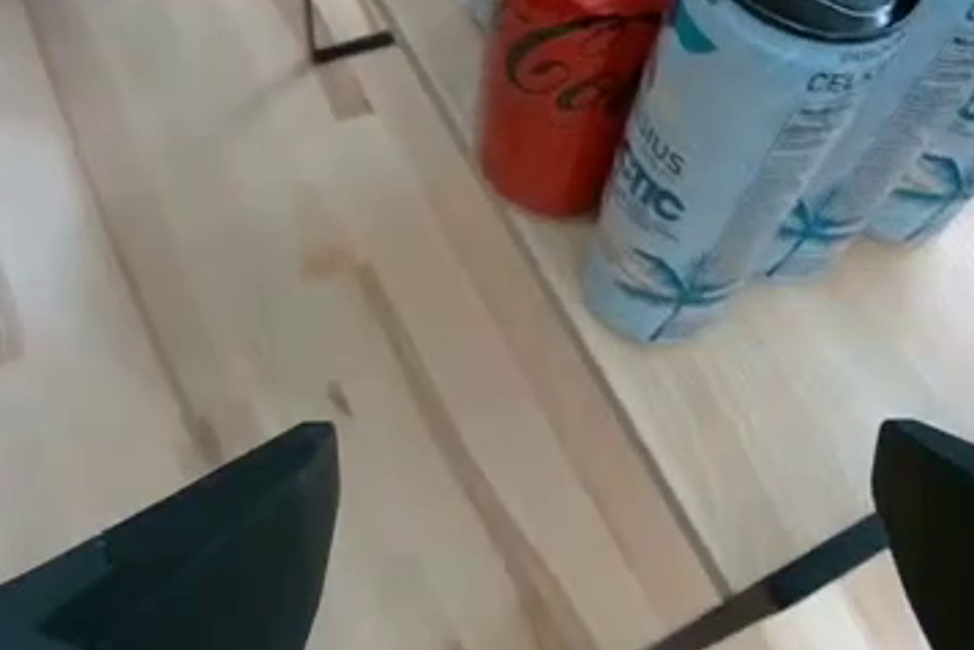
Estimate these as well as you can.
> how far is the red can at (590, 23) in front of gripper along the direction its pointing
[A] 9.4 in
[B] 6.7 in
B
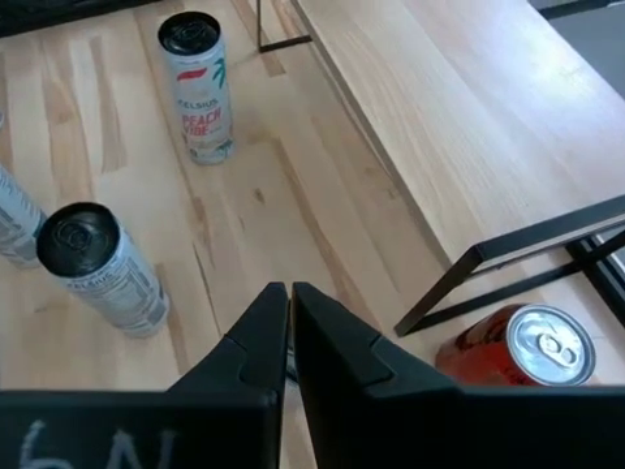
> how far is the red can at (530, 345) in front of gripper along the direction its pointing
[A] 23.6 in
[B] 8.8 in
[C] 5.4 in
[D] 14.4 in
C
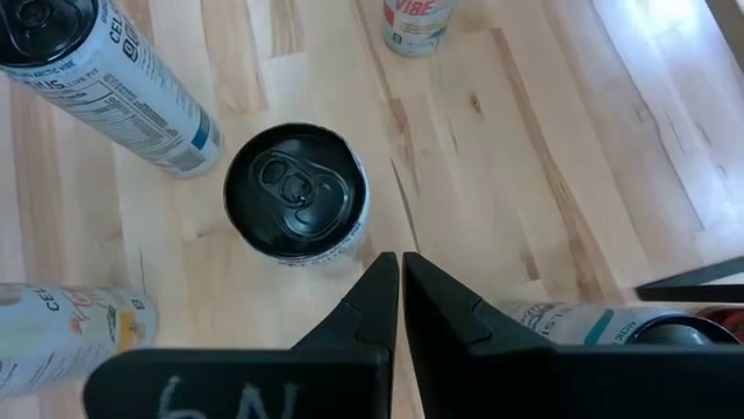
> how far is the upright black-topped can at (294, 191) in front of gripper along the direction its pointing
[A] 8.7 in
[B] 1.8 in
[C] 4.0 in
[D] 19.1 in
B
